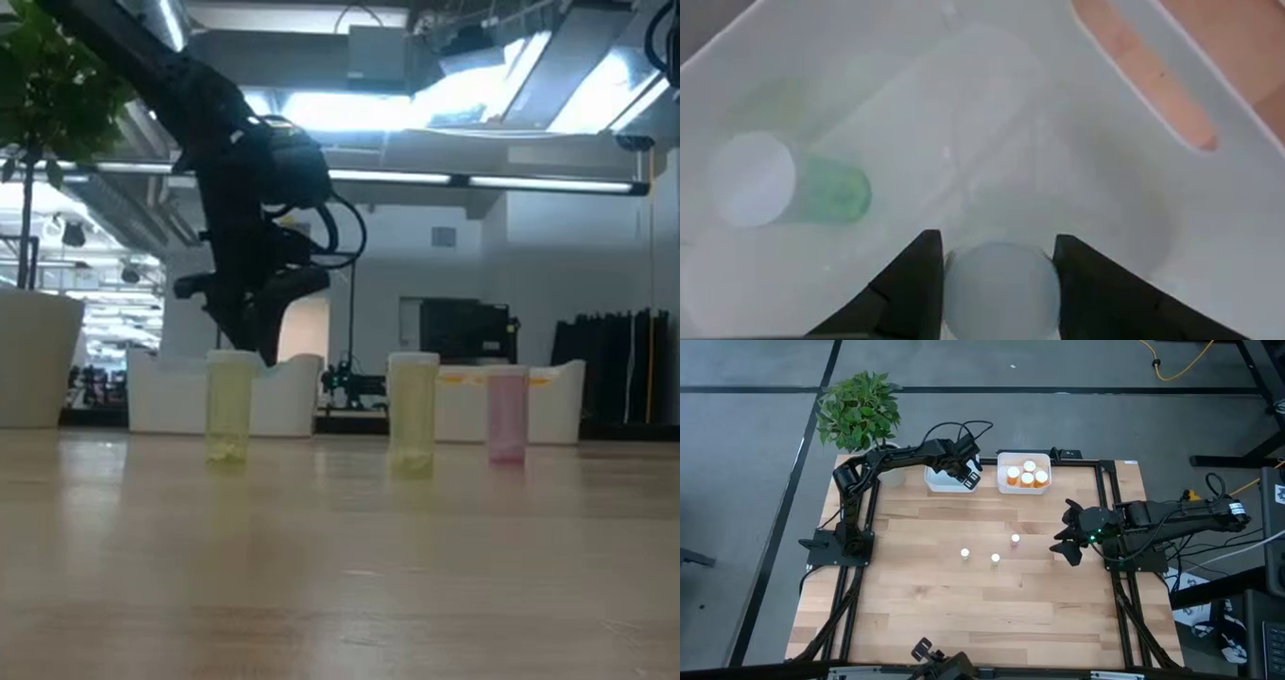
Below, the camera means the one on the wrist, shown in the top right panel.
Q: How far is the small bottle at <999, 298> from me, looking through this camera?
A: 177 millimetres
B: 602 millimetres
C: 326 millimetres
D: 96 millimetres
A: D
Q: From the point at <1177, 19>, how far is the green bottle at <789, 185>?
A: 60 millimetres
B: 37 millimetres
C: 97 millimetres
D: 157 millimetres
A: D
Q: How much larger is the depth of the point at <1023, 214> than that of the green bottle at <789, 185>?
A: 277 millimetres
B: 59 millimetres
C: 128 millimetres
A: B
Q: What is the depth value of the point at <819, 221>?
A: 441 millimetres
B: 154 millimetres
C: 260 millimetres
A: B
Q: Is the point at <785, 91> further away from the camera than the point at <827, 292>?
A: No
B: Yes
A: A
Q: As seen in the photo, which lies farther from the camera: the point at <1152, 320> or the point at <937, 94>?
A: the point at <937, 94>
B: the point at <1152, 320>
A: A
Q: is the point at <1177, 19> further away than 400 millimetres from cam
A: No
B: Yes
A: A
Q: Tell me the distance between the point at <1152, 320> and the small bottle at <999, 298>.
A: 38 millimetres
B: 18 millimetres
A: A
